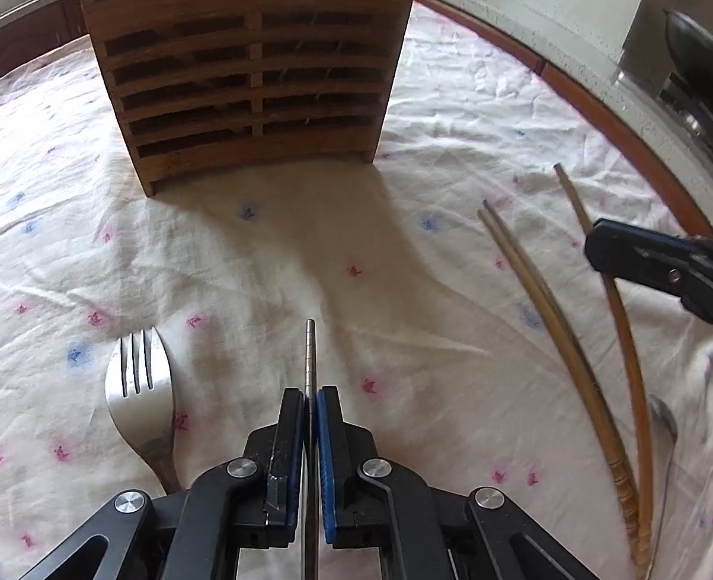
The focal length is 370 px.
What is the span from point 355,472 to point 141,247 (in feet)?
0.483

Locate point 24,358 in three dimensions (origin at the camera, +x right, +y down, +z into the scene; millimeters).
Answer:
(-151, 30, 114)

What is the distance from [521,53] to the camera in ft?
1.482

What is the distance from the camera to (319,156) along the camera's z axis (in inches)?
8.32

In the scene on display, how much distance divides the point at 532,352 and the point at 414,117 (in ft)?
0.630

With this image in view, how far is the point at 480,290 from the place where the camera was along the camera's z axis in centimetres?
18.1

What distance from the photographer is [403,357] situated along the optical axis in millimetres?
153

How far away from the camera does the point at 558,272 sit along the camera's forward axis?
7.89 inches

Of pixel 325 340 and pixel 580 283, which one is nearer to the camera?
pixel 325 340

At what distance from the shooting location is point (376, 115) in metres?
0.193

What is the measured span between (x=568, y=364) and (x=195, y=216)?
210 mm

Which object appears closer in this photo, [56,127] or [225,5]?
[225,5]

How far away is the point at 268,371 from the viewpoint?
0.456ft

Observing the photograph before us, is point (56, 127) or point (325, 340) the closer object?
point (325, 340)

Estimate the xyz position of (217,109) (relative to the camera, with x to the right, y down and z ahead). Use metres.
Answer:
(-0.066, -0.091, 0.157)

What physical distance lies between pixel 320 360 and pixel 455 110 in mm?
248

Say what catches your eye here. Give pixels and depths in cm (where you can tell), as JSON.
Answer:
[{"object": "spoon", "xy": [664, 420]}, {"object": "flowered tablecloth", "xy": [27, 248], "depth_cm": 14.3}, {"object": "wooden utensil holder", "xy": [252, 76], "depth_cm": 14.7}, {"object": "thin metal chopstick", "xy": [309, 356], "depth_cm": 14.1}, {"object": "metal fork", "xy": [139, 391], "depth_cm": 11.5}]

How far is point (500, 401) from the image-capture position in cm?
15.1
